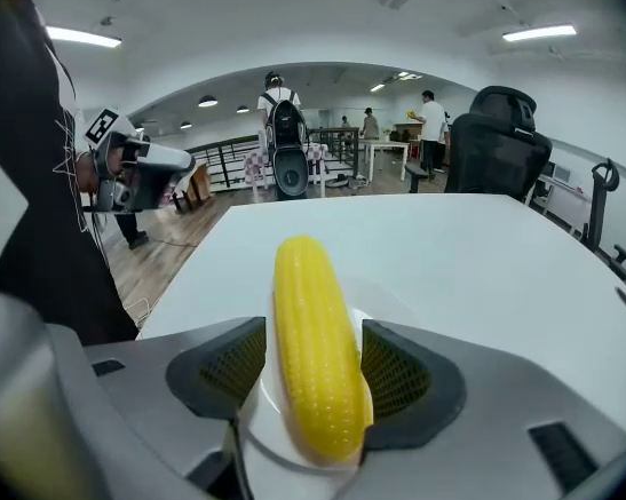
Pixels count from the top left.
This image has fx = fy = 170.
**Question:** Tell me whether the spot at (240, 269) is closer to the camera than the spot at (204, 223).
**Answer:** Yes.

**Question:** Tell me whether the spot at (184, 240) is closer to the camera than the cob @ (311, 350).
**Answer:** No.

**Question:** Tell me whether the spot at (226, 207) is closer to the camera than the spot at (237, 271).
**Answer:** No.

